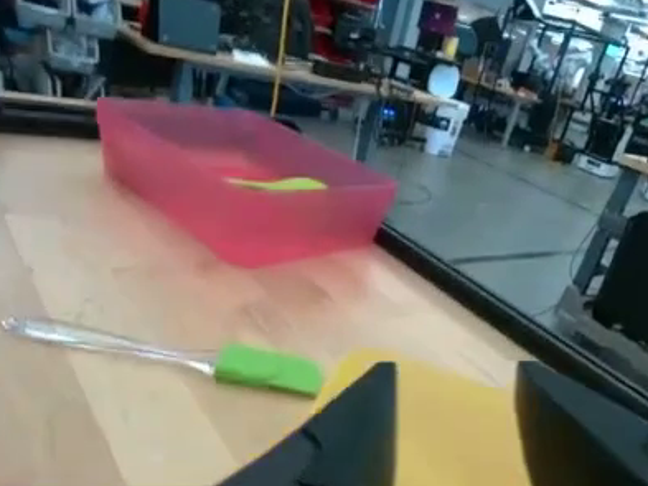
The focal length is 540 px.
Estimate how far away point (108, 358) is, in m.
0.289
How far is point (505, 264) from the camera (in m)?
3.178
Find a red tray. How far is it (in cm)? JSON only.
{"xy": [244, 214], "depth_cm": 39.5}
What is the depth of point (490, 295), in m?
0.474
